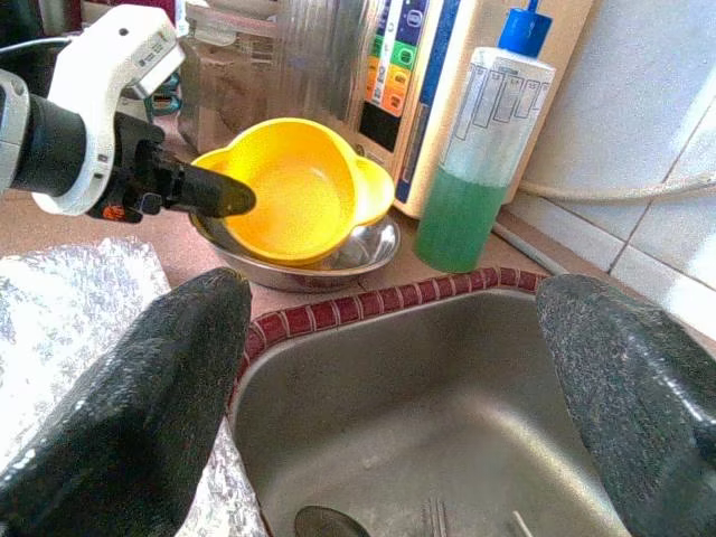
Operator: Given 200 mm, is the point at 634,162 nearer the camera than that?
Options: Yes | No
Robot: No
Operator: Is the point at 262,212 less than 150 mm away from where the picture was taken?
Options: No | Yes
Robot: No
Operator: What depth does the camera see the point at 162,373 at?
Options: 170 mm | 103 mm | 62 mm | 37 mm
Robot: 62 mm
